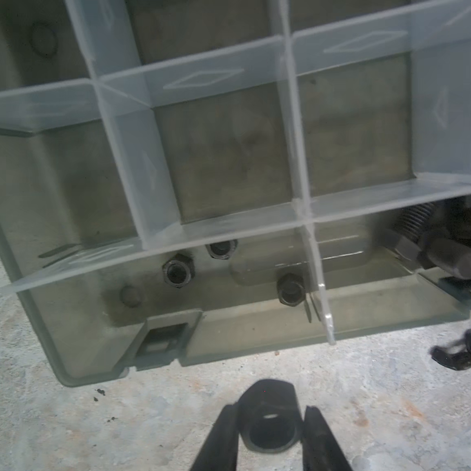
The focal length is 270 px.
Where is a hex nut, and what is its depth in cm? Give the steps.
Pixel: (178, 269)
Opposite edges: (165, 281), (192, 260)
Size in the image = √((192 − 165)² + (281 − 260)²) = 34 px
True size ≈ 2.2 cm
Distance = focal length × true size / size in the image = 270 × 2.2 / 34 = 17.5 cm
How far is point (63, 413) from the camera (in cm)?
21.8
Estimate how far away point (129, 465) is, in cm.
23.6
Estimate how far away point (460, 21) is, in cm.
10.7
